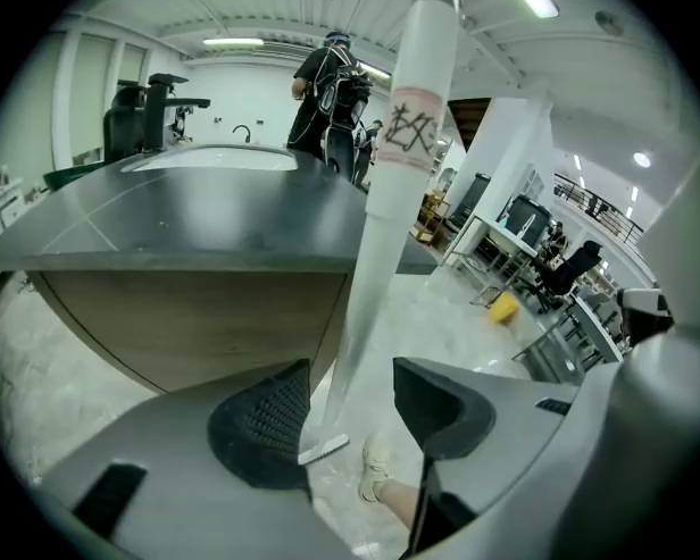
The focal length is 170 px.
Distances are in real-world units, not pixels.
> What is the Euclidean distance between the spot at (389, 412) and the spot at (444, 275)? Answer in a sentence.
My estimate is 163.7 centimeters.
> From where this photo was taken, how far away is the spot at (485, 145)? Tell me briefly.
Estimated at 178.2 centimeters.
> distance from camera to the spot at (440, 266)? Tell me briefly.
197.7 centimeters or so.
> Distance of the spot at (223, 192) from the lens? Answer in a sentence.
It's roughly 10.7 centimeters from the lens.
